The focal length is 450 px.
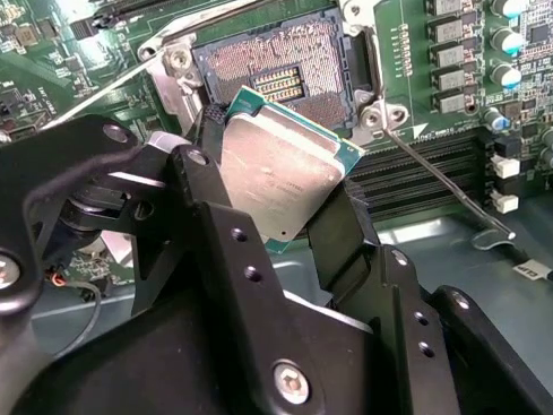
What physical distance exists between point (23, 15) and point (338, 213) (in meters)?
0.143

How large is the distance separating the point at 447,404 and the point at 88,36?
171mm

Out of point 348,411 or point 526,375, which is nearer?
point 348,411

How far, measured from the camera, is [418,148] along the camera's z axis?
0.210m

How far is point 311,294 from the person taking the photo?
21.8 cm

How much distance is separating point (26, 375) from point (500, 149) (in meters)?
0.194

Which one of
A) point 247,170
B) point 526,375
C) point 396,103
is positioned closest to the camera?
point 526,375

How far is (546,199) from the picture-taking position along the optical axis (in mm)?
228

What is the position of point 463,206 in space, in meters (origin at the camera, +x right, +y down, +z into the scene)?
(0.093, -0.001, 0.231)

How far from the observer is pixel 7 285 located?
0.060 meters

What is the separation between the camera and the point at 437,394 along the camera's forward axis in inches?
3.16

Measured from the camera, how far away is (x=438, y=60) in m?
0.180

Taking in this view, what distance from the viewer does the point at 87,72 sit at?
0.179m

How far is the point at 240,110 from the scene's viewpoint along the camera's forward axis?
5.63 inches

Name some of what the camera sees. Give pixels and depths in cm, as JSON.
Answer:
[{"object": "cpu", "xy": [283, 174], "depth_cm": 14.8}]

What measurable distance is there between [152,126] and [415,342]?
0.481 ft

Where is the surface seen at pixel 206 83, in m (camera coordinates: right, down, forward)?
(-0.029, -0.051, 0.181)

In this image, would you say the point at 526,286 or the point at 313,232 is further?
the point at 526,286
